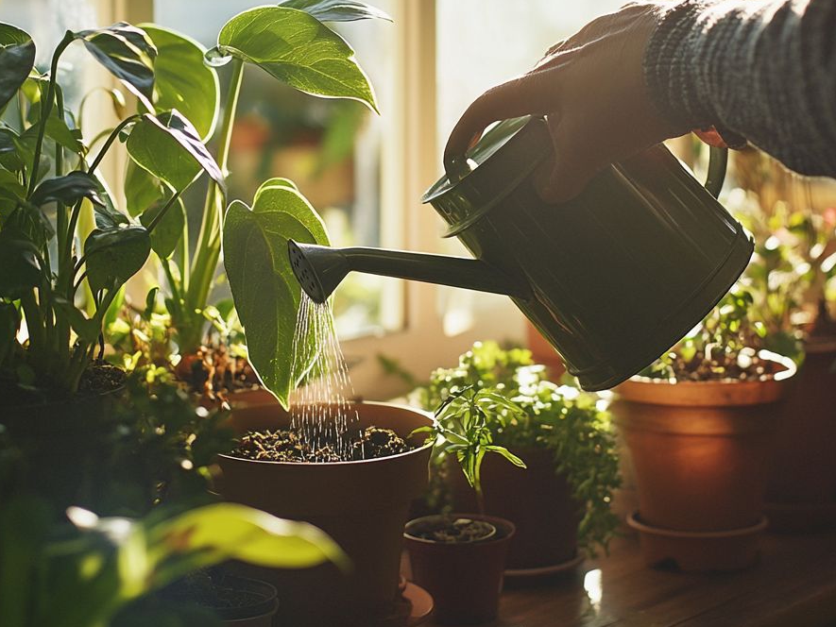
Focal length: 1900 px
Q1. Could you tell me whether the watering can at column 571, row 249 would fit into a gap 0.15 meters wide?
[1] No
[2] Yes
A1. 1

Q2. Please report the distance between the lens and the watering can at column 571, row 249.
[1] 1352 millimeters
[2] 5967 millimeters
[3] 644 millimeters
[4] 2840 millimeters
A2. 1

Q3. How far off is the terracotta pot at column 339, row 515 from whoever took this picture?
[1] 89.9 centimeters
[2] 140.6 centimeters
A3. 2

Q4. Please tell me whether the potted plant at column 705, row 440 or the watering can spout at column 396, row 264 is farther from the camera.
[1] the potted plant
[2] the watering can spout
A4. 1

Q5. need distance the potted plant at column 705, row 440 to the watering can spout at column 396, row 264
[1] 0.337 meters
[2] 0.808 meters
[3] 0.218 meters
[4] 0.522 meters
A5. 4

